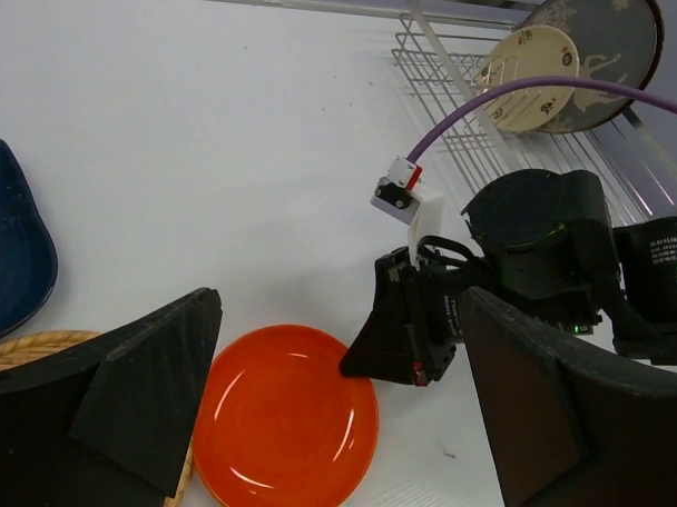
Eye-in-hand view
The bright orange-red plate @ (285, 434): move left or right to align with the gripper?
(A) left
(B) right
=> (B)
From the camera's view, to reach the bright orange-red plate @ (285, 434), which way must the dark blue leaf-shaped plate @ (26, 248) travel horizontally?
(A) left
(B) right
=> (B)
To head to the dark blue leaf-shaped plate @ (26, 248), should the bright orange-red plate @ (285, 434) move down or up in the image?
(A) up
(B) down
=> (A)
